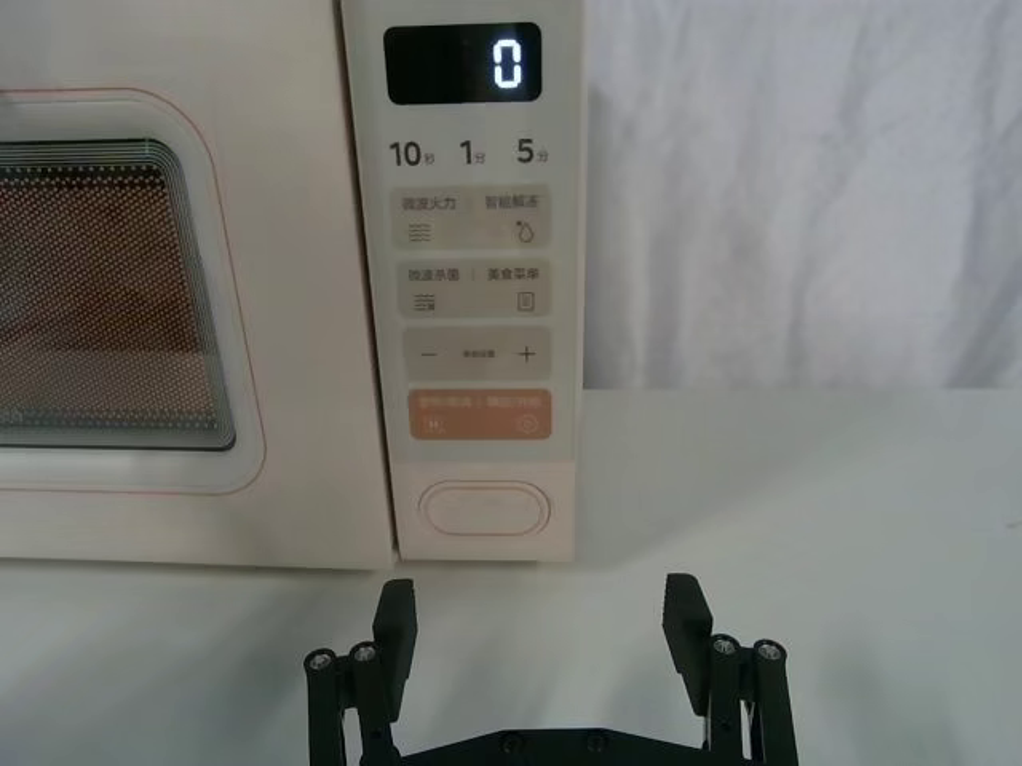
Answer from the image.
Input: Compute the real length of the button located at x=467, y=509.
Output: About 2.2 inches
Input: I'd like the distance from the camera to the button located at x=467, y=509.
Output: About 10.9 inches
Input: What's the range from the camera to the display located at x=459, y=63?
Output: About 8.2 inches
